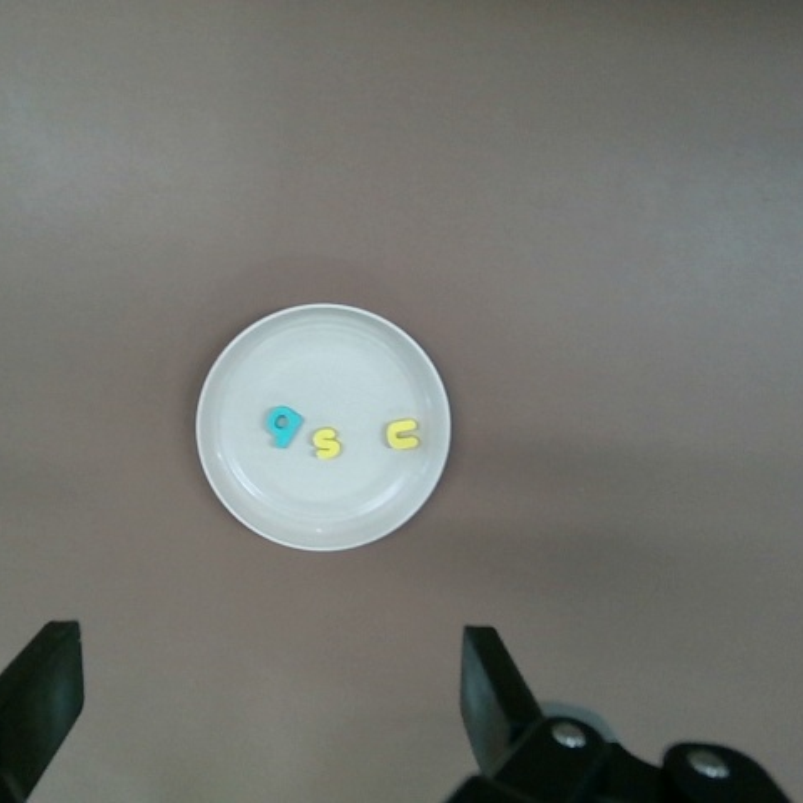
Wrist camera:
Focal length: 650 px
**I want to touch the beige plate at 325,343. How should I move, in my own frame (centimeters)?**
Right by 1.8 centimetres, up by 6.6 centimetres, forward by 35.9 centimetres.

